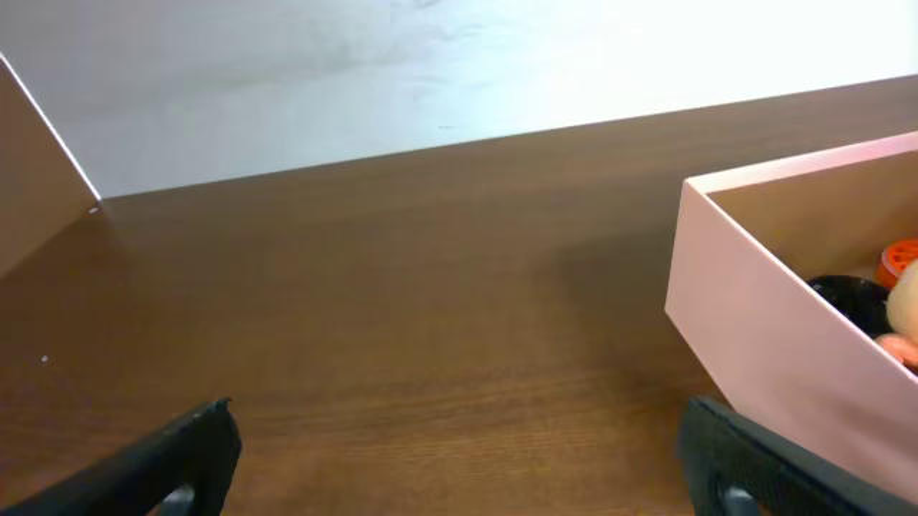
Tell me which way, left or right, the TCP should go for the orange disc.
right
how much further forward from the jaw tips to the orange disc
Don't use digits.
eight inches
